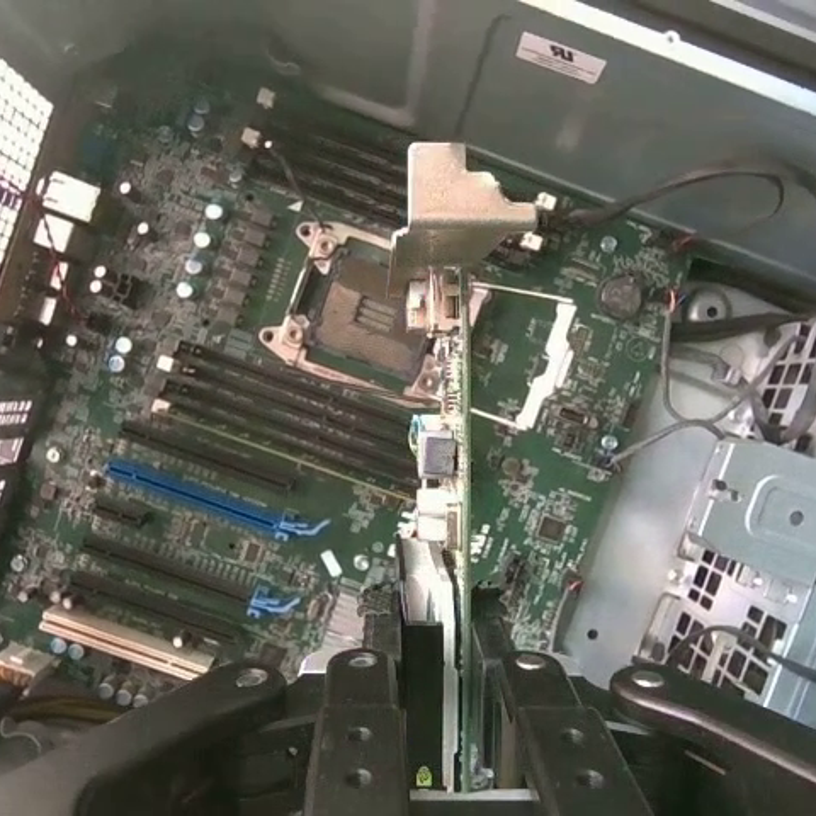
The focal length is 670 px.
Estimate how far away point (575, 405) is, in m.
0.343
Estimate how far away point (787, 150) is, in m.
0.235
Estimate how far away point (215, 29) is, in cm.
29.7
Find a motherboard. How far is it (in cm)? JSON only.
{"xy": [238, 449], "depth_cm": 33.8}
